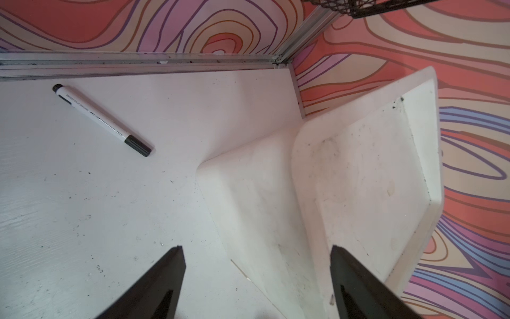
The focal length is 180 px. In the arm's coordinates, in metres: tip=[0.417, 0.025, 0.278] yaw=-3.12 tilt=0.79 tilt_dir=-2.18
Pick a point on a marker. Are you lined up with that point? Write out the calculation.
Marker: pixel (64, 92)
Going straight down, the gripper lands at: (180, 206)
Offset right in the picture ~ -0.163 m
Offset up in the picture ~ 0.158 m
Picture right, in the arm's axes = (cos(yaw), sin(yaw)) = (cos(-3.12), sin(-3.12)) = (-1.000, -0.022)
Picture up, in the arm's axes = (-sin(yaw), cos(yaw)) = (0.022, -1.000)
Move = offset right * picture right + offset up * picture up = -0.163 * (-1.000, -0.022) + 0.158 * (0.022, -1.000) = (0.166, -0.154) m
Target = tip + move = (0.417, 0.025) + (0.166, -0.154) = (0.583, -0.129) m
Length of the move = sqrt(0.166**2 + (-0.154)**2) = 0.226 m
Lined up (within 0.02 m)? 0.226 >= 0.02, so no
